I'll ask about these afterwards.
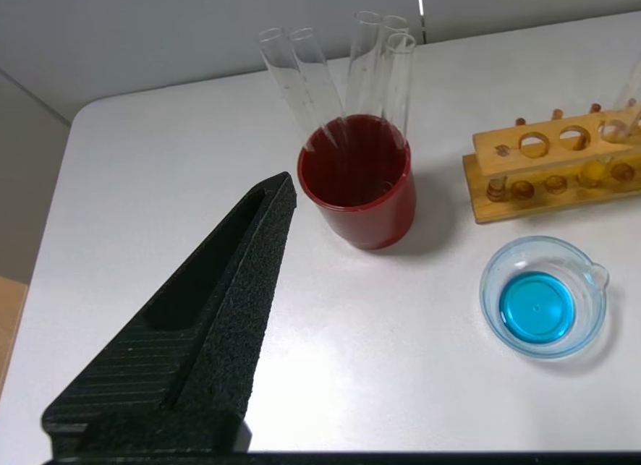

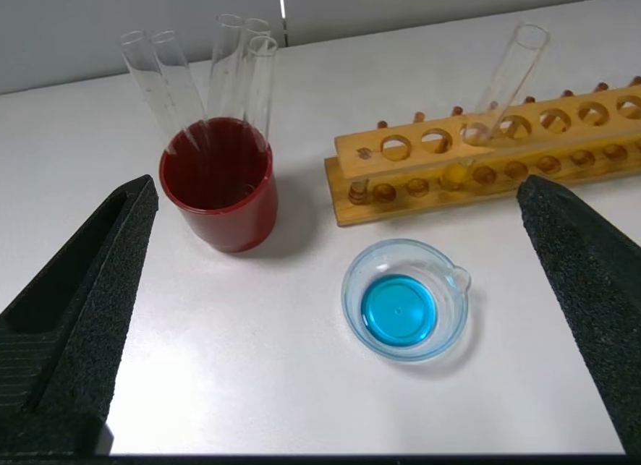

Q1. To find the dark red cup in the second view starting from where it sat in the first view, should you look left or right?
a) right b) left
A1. b

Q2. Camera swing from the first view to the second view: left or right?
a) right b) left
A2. a

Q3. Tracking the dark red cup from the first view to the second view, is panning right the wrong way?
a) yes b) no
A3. a

